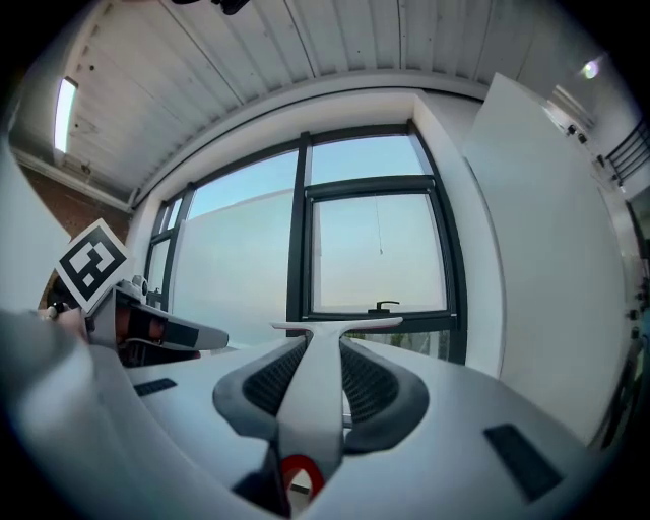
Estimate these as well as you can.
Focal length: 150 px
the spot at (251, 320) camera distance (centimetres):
99.7
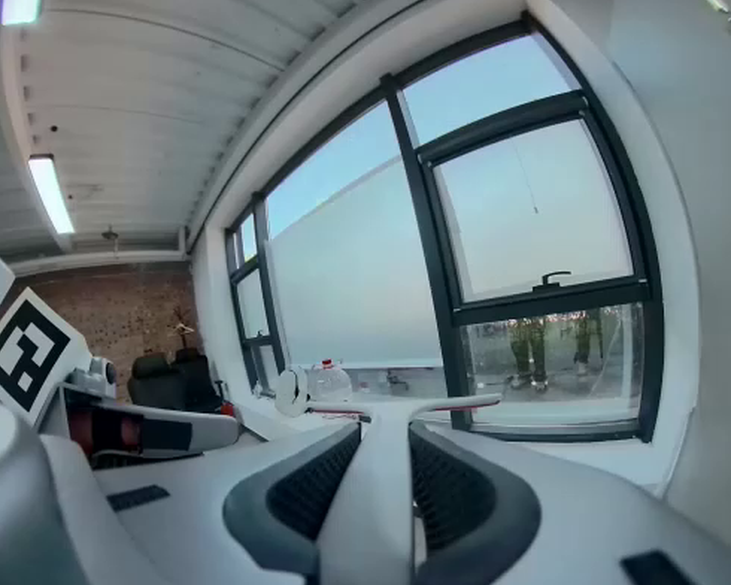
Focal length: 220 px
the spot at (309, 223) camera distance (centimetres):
180.1
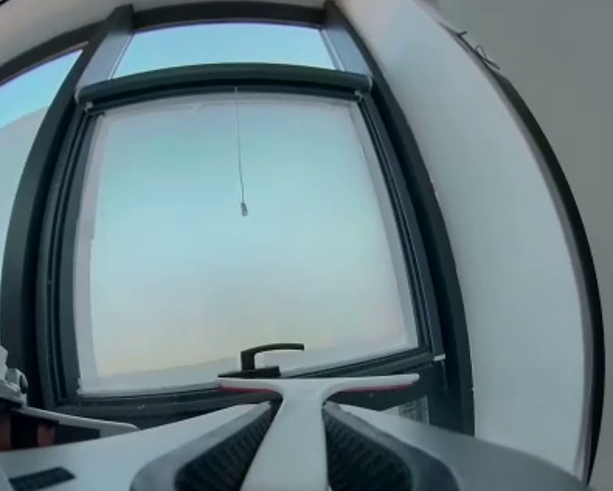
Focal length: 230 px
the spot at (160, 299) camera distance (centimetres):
42.7
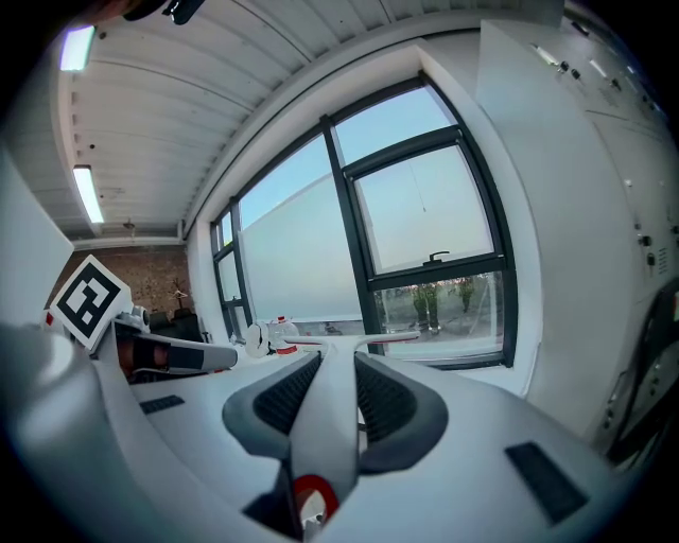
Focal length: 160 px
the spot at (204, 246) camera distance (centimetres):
248.1
